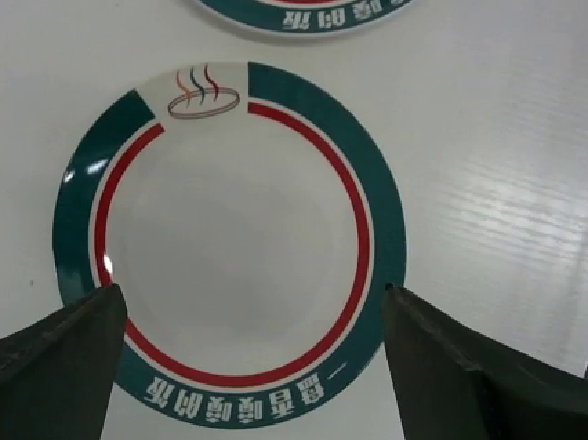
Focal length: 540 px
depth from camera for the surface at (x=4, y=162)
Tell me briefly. 13.1 inches, roughly.
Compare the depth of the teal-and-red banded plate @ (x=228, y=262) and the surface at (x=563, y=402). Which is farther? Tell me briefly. The teal-and-red banded plate @ (x=228, y=262), by depth.
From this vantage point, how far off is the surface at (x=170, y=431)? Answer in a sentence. I'd estimate 12.6 inches.
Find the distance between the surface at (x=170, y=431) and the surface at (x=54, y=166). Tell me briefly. approx 6.9 inches
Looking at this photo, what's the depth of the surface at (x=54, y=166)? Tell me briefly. 12.8 inches.
